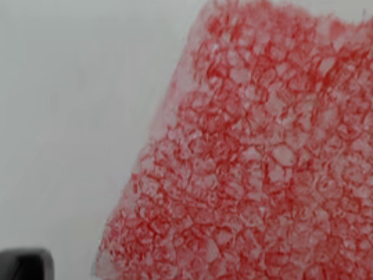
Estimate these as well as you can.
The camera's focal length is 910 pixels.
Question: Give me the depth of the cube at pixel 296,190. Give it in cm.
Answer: It's 14.6 centimetres away.

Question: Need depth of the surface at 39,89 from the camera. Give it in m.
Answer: Its depth is about 0.183 metres.

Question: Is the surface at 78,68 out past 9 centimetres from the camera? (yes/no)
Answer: yes

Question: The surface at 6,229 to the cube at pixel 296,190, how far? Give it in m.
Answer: Looks like 0.067 metres.

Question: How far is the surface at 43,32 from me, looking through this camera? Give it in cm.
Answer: Maybe 18.2 centimetres.

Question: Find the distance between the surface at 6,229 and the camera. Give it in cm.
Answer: Maybe 18.4 centimetres.

